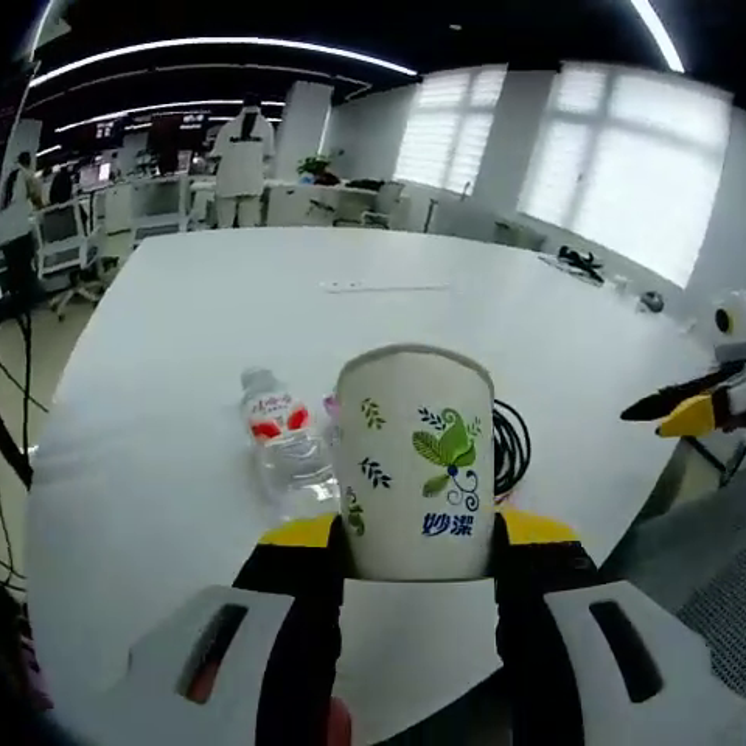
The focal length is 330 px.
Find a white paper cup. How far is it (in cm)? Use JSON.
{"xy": [415, 451], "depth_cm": 10.1}
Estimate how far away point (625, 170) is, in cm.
189.0
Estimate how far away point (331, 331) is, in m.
0.458
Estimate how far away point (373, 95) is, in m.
4.328
